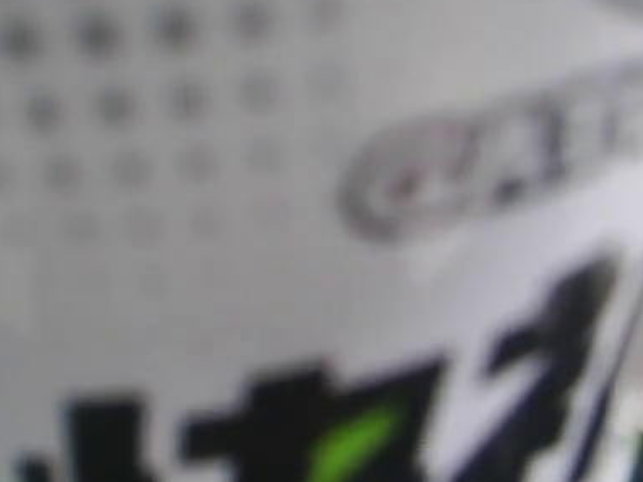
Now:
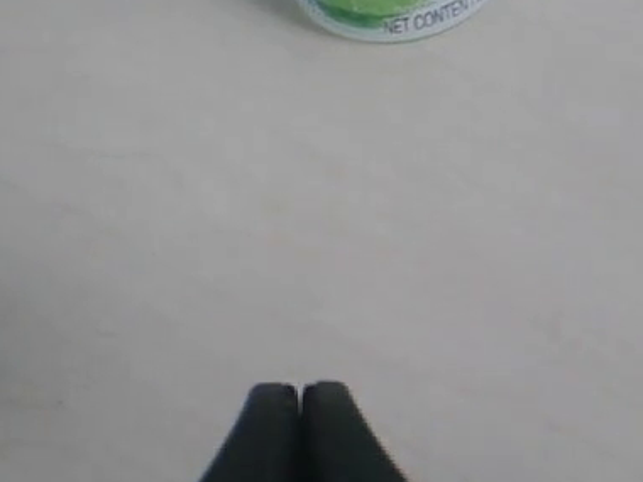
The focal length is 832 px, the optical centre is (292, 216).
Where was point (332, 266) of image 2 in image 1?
out of view
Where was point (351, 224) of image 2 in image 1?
out of view
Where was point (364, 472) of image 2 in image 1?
on the gripper
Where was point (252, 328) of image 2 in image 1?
out of view
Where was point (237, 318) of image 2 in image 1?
out of view
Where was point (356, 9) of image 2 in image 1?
out of view
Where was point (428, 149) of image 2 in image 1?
out of view
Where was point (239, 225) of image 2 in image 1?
out of view
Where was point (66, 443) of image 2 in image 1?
out of view
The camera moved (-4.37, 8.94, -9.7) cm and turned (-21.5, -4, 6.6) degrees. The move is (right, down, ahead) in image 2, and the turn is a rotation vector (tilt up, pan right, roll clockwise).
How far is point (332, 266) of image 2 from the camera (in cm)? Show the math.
Match in image 1: out of view, so can't triangulate
Depth by eye ~ 22.4 cm
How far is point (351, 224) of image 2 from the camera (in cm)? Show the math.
Match in image 1: out of view, so can't triangulate
Depth by eye ~ 22.7 cm
